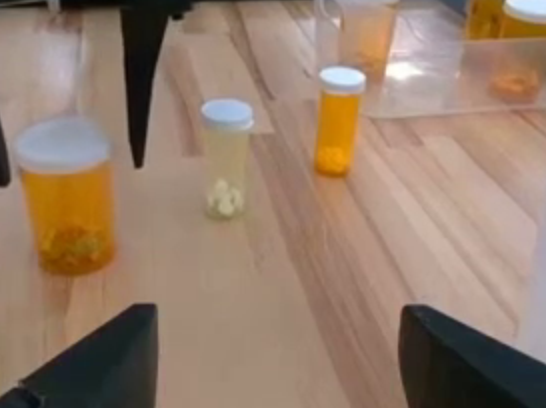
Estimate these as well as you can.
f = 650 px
What's the orange medicine bottle's width?
(a) 9 mm
(b) 41 mm
(c) 19 mm
(d) 88 mm
Answer:
b
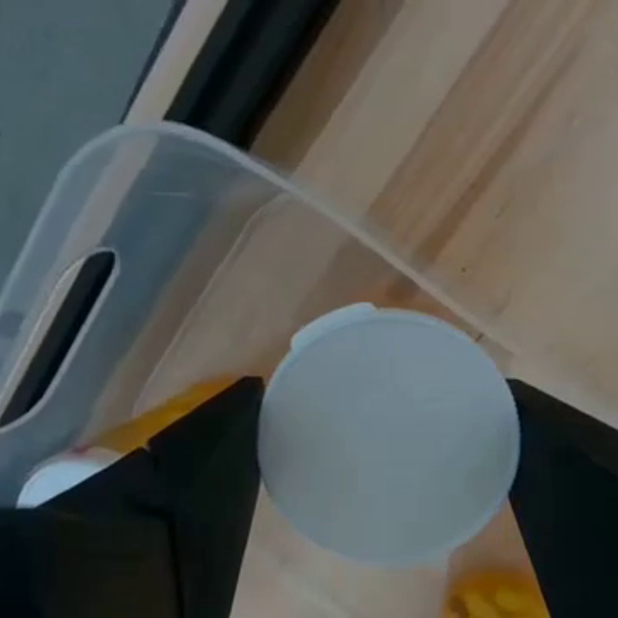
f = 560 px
What's the white-capped bottle's width?
(a) 62 mm
(b) 44 mm
(c) 87 mm
(d) 122 mm
Answer:
b
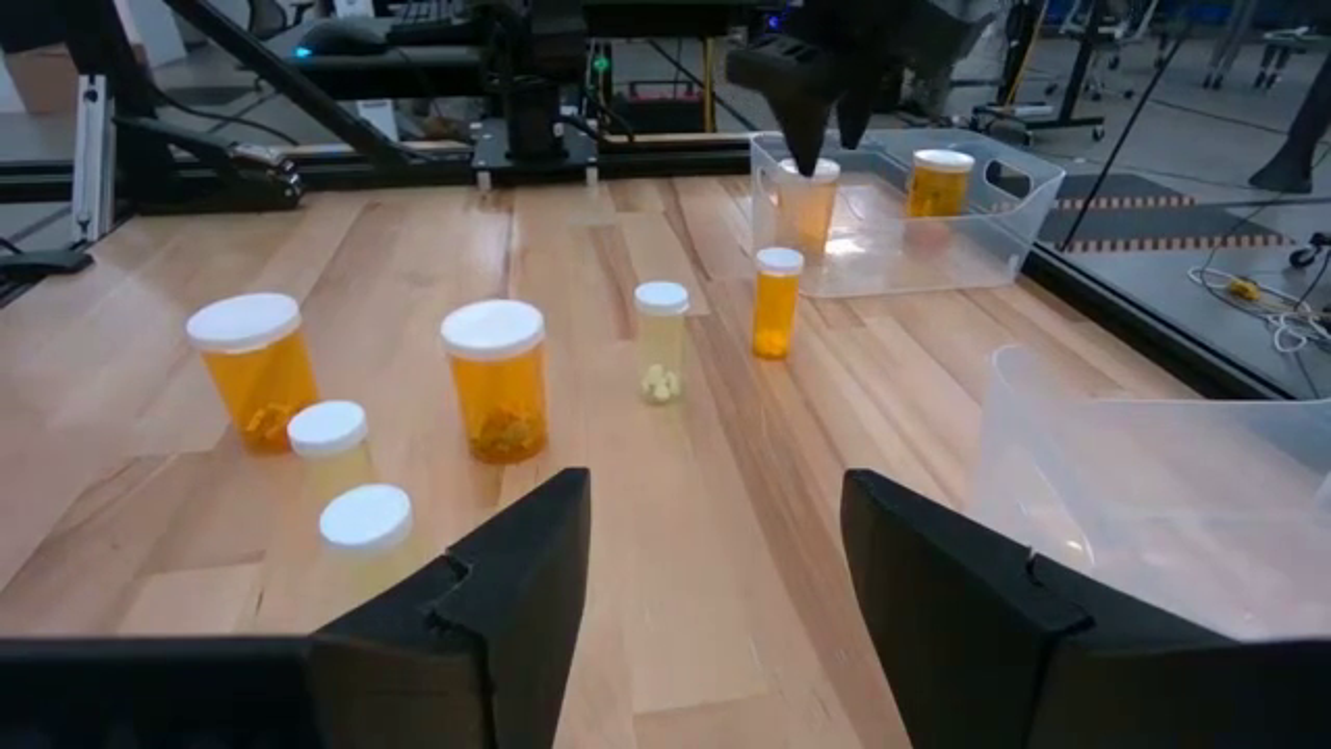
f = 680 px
What's one of the medicine bottles's width?
(a) 40 mm
(b) 17 mm
(c) 26 mm
Answer:
a
